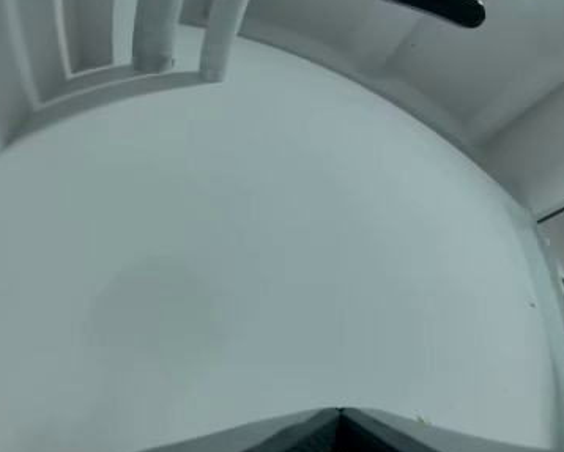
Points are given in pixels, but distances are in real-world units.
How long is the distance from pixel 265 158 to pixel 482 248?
954mm

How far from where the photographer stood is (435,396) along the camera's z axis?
1.357ft

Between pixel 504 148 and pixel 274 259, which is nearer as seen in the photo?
pixel 274 259

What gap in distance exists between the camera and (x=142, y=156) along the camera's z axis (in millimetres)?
572

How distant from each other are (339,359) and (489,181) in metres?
1.635

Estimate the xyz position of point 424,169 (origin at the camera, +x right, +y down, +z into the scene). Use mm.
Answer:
(605, -280, 948)

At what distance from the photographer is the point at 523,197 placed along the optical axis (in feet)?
4.245

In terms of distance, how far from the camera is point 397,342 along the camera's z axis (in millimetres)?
474

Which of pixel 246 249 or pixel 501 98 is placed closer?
pixel 246 249

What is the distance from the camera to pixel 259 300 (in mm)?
455

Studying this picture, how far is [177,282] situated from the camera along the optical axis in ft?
1.427

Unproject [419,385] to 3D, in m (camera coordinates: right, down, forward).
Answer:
(0.330, 0.379, 0.423)

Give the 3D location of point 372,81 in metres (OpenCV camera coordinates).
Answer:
(0.548, -1.003, 1.487)

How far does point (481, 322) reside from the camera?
0.591 m

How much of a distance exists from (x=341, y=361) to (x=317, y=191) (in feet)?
1.450

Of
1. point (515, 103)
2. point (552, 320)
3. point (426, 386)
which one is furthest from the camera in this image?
point (515, 103)

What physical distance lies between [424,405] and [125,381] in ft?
2.124

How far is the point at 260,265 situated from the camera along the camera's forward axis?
49.8 cm

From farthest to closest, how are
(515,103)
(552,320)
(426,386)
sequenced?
(515,103) → (552,320) → (426,386)

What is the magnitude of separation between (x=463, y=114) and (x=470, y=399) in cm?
198.1

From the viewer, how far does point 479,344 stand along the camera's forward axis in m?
0.538

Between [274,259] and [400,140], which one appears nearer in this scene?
[274,259]

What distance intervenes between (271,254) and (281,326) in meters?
0.158
